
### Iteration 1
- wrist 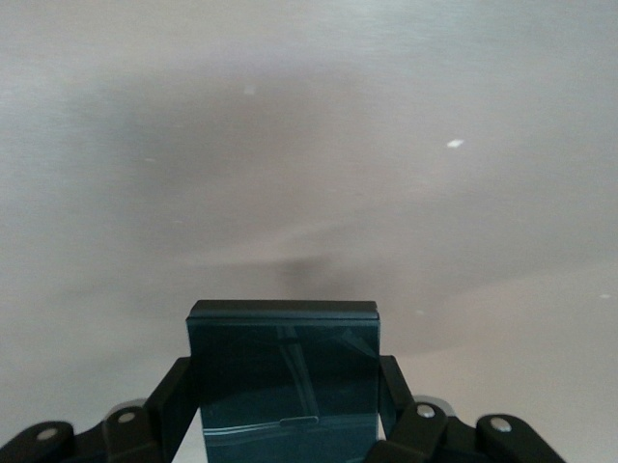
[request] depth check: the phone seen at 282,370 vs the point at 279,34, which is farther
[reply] Depth comparison of the phone seen at 282,370 and the point at 279,34: the farther is the point at 279,34.
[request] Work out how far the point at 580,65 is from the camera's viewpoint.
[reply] Measured from the camera, the point at 580,65 is 164 millimetres away.

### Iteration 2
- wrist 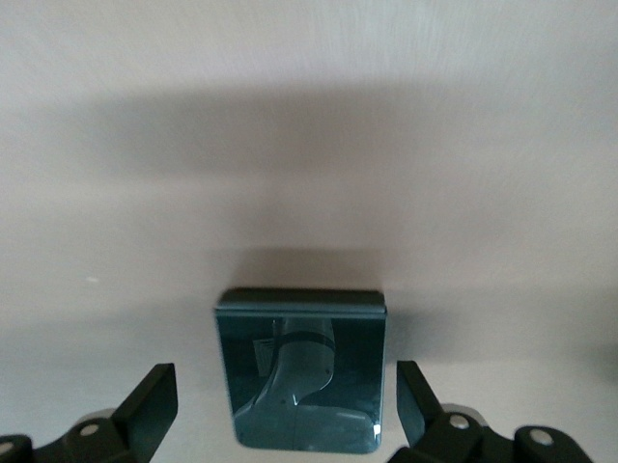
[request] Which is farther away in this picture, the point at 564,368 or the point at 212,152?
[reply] Between the point at 212,152 and the point at 564,368, the one that lies farther from the camera is the point at 564,368.
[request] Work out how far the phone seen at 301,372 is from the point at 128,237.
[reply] The real-world distance between the phone seen at 301,372 and the point at 128,237 is approximately 93 millimetres.
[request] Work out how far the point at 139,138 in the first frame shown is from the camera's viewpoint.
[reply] The distance from the camera to the point at 139,138 in the first frame shown is 171 millimetres.
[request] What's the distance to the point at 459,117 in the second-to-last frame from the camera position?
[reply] Relative to the camera, the point at 459,117 in the second-to-last frame sits at a depth of 172 millimetres.
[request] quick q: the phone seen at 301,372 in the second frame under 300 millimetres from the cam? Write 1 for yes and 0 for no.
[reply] 1
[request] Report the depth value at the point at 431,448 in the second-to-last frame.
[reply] The estimated depth of the point at 431,448 in the second-to-last frame from the camera is 92 millimetres.
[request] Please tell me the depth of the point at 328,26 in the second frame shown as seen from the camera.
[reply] The camera depth at the point at 328,26 in the second frame shown is 123 millimetres.
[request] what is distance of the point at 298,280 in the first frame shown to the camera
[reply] In camera coordinates, the point at 298,280 in the first frame shown has a depth of 204 millimetres.
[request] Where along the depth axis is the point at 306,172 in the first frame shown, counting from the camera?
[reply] Looking through the camera, the point at 306,172 in the first frame shown is about 180 millimetres away.
